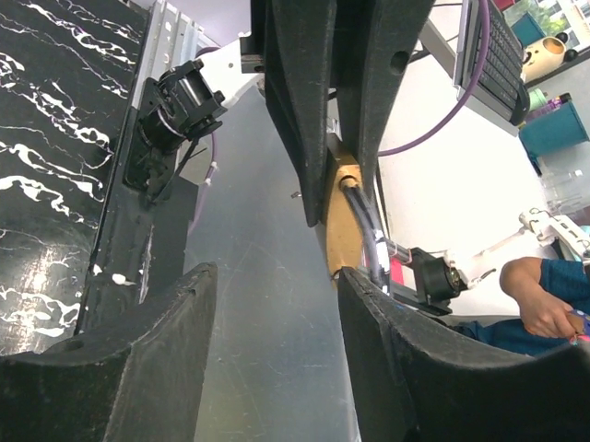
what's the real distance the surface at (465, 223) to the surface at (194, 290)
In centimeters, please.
Just about 243.4 cm.
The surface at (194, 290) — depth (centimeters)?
Close to 11.2 cm.
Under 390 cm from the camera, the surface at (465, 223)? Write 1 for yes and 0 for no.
1
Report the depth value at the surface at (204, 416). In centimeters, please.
49.6 cm, roughly.
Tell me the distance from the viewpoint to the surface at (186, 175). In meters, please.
0.614 m or so.
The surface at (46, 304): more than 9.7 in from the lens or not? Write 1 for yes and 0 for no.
1
